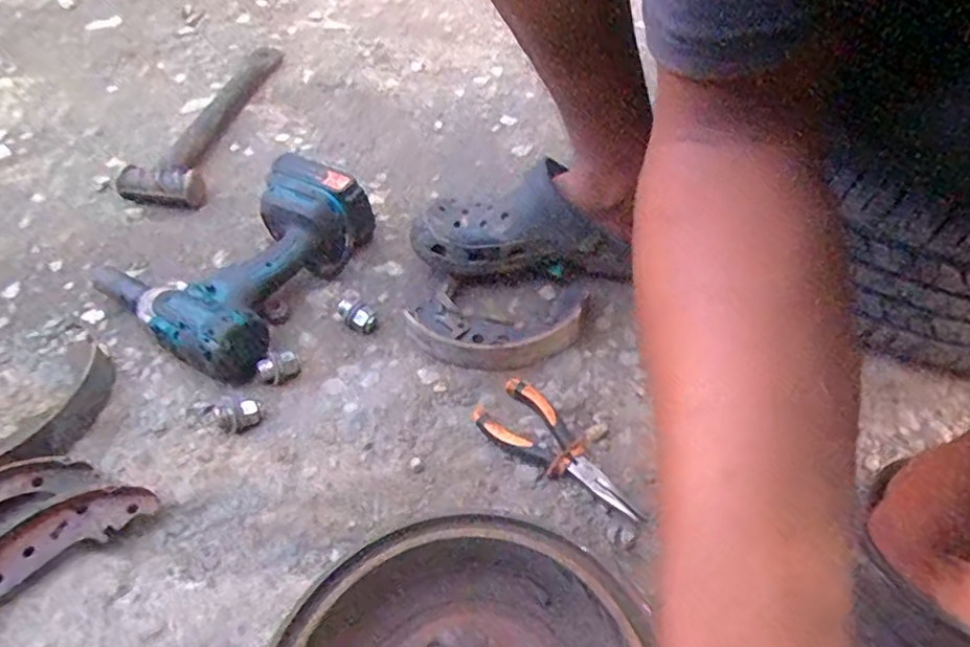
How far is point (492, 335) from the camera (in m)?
0.578
